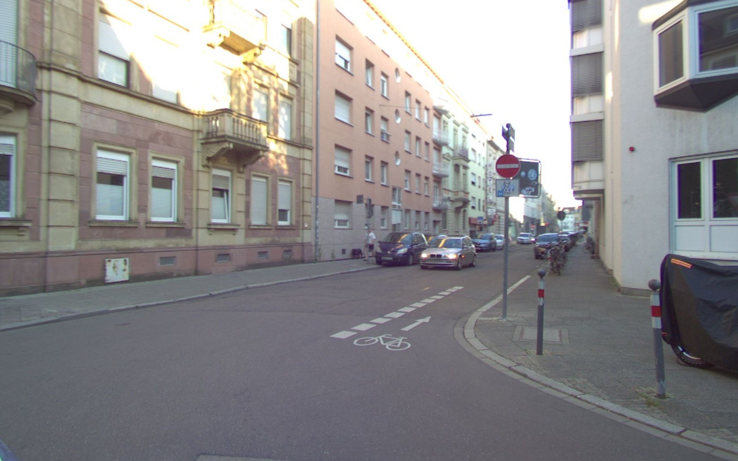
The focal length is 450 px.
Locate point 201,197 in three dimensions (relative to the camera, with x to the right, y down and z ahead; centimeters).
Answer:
(-543, -103, 1432)

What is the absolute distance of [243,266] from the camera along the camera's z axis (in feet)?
52.6

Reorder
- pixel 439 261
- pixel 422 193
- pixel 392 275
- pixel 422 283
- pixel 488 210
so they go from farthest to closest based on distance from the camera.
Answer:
pixel 488 210 → pixel 422 193 → pixel 439 261 → pixel 392 275 → pixel 422 283

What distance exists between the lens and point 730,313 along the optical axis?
15.9 ft

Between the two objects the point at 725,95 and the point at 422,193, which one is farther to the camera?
the point at 422,193

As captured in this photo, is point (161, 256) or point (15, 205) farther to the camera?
point (161, 256)

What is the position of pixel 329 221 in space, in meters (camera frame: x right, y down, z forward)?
(-1.92, -0.43, 21.96)

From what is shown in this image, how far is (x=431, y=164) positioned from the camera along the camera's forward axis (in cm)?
3690

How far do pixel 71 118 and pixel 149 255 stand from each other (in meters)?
4.03

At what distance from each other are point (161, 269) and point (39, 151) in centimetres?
442

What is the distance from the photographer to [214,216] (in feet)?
49.9

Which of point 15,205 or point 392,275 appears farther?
point 392,275

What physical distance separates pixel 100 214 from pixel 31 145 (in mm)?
2403

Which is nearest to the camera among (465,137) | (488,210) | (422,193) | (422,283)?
(422,283)

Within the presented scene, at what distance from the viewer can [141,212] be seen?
12528mm

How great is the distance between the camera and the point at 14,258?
31.1 ft

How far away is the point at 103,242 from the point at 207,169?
4183 millimetres

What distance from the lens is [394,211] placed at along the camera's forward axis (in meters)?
29.9

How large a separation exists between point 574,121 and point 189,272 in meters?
16.8

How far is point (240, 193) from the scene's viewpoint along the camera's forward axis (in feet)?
52.5

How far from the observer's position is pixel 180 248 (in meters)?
13.7

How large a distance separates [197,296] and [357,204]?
14308 millimetres

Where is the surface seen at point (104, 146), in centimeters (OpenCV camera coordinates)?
(-696, -214, 1146)
